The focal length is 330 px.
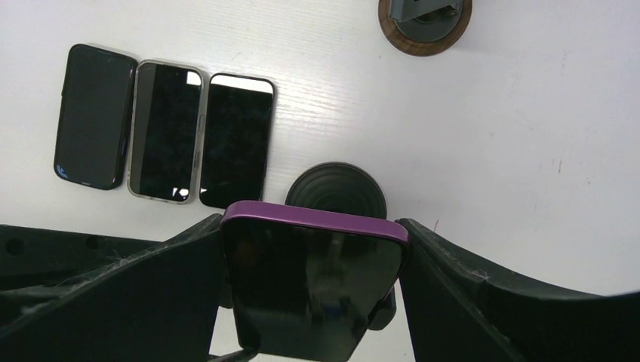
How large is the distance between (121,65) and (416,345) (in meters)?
0.381

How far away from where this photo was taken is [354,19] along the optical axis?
0.337m

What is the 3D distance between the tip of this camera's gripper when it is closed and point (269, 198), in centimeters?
22.4

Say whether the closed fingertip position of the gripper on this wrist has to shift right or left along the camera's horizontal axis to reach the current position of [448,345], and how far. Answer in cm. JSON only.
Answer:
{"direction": "right", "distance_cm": 3.8}

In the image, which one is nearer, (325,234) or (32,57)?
(325,234)

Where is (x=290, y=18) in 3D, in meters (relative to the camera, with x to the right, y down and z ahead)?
(-0.028, -0.169, 0.340)

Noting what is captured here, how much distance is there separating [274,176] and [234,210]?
249 mm

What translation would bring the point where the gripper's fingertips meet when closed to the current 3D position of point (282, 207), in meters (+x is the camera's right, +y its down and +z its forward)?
(-0.010, -0.008, -0.031)

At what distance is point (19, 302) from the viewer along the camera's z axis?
43 millimetres

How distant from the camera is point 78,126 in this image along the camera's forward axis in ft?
1.165

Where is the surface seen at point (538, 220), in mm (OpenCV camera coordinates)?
(246, 46, 359)

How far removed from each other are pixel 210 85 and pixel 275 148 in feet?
0.314

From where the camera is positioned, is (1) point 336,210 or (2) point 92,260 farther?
(1) point 336,210

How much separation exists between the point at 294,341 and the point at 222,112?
0.860 feet

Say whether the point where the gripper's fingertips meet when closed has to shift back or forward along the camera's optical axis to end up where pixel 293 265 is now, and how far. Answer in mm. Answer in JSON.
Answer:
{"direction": "back", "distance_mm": 26}

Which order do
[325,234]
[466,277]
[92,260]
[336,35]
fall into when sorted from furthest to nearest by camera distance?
[336,35] > [92,260] > [325,234] > [466,277]

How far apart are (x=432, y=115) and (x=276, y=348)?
28.2cm

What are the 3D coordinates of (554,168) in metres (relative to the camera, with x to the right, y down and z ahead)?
(0.258, -0.012, 0.351)

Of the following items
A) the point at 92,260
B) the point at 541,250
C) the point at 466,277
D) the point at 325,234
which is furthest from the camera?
the point at 541,250

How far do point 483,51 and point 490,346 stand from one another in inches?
13.64

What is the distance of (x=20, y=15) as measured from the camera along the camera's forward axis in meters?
0.350

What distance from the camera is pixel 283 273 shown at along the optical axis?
126 mm

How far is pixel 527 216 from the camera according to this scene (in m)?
0.359

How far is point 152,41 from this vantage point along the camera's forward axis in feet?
1.143

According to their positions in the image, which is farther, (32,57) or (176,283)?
(32,57)

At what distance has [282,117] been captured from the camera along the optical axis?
1.162 feet

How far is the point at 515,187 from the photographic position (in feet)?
1.165
